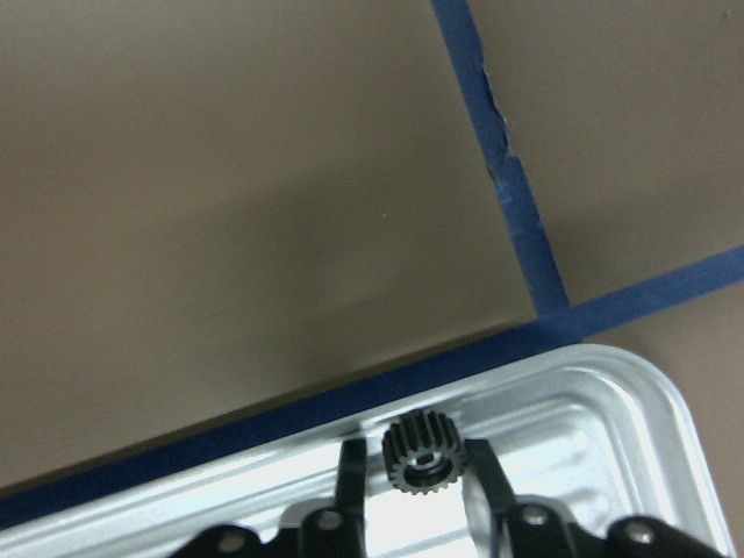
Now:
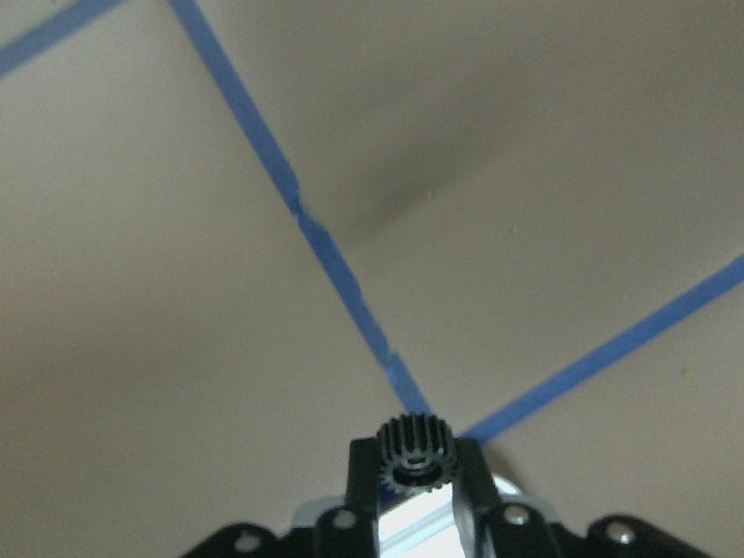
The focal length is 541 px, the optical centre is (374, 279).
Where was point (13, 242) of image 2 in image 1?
out of view
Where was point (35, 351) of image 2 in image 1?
[9, 62]
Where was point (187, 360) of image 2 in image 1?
[214, 116]
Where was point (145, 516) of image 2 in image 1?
[102, 332]
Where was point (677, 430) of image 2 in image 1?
out of view
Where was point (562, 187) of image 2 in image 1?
out of view
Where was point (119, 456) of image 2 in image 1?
[86, 234]
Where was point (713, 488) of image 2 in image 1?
out of view
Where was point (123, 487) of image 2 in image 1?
[81, 282]
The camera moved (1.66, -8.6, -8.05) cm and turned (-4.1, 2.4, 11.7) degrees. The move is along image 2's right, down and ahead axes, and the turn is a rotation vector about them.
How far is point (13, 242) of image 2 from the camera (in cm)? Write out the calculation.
In image 1: out of view, so can't triangulate
Estimated depth ≈ 23.4 cm
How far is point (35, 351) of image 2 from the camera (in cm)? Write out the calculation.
In image 1: (9, 62)
Lens distortion: small
With the camera's turn undone = (9, 62) rotated by (4.1, -2.4, -11.7) degrees = (-79, 95)
Disparity in y = 95 - 351 = -256 px
Pixels from centre = 95 - 279 = -184 px
Depth = (focal length · move down - pixels from centre · move ahead) / disparity = (541 · (-8.6) - (-184) · (-8.05)) / (-256) = (-4652.6 - 1481.2) / (-256) = -6133.8 / (-256) = 24.0 cm
